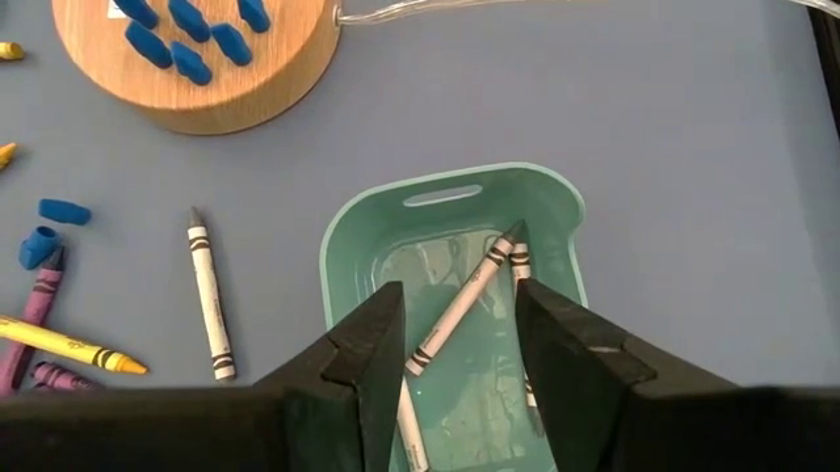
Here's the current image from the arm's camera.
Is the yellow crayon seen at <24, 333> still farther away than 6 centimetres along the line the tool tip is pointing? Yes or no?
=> yes
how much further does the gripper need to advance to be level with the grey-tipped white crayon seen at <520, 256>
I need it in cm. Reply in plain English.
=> Along the gripper's pointing direction, the grey-tipped white crayon seen at <520, 256> lies ahead of the fingertips by 10.2 centimetres.
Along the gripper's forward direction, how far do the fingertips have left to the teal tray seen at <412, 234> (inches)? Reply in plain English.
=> The fingertips would draw level with the teal tray seen at <412, 234> after a forward move of 4.3 inches.
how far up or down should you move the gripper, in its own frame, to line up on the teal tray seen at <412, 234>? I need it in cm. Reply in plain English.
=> The gripper's vertical error to the teal tray seen at <412, 234>, expressed in its own frame, is 2.1 centimetres down.
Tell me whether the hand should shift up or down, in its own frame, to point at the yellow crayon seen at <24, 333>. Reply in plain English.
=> In the tool frame, pointing straight at the yellow crayon seen at <24, 333> requires the gripper to move down.
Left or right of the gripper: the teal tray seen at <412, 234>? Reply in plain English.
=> Horizontally, the teal tray seen at <412, 234> is offset from the gripper to the left.
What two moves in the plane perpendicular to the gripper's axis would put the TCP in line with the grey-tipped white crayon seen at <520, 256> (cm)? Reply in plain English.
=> To center the grey-tipped white crayon seen at <520, 256> on the tool axis, the gripper moves 4.0 centimetres right and 2.9 centimetres down.
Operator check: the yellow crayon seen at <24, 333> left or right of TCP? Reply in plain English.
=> In this image, the yellow crayon seen at <24, 333> sits on the gripper's left.
